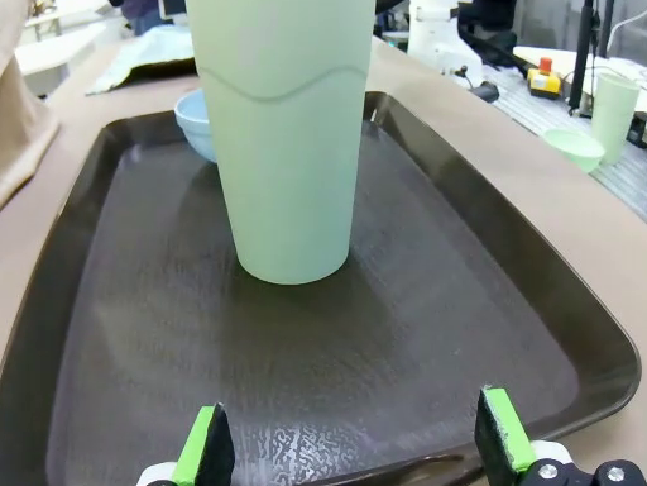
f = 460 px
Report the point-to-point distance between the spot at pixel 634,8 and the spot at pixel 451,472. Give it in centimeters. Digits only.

323.3

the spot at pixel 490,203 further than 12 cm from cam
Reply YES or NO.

YES

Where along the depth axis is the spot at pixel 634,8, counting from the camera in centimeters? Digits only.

218.4

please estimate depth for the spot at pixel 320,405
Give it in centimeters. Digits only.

19.0

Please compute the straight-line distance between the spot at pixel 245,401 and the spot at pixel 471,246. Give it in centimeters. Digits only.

17.0

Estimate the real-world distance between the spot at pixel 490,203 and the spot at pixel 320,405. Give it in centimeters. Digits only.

17.1

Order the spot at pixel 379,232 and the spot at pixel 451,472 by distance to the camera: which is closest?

spot at pixel 451,472

